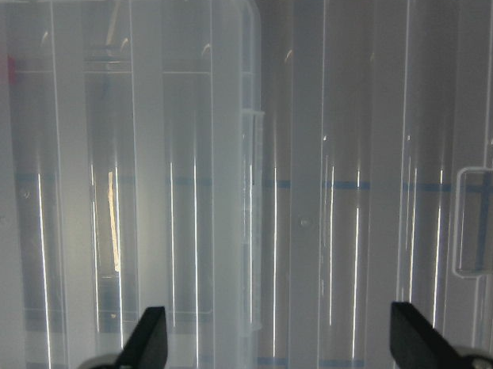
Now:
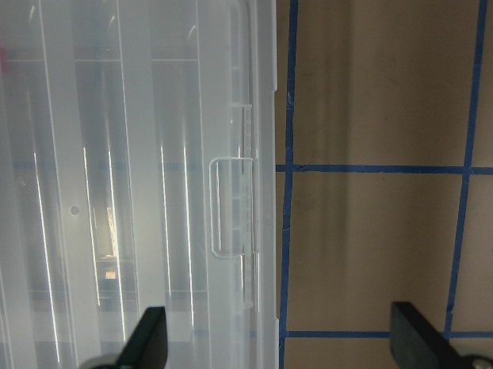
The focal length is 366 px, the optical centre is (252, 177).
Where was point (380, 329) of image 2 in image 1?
hidden
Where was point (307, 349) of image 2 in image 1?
out of view
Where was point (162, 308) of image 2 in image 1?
on the gripper
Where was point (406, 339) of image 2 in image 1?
on the gripper
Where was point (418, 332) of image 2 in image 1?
on the gripper
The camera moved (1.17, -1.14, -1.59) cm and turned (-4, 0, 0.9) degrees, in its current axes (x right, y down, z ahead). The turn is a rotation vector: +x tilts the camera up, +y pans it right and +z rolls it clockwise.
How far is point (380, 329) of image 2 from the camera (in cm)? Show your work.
Same point in image 1: hidden, so can't triangulate
Depth by eye ≈ 52.3 cm
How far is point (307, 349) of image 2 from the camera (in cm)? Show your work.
Same point in image 1: out of view, so can't triangulate
Depth by eye ≈ 52.8 cm
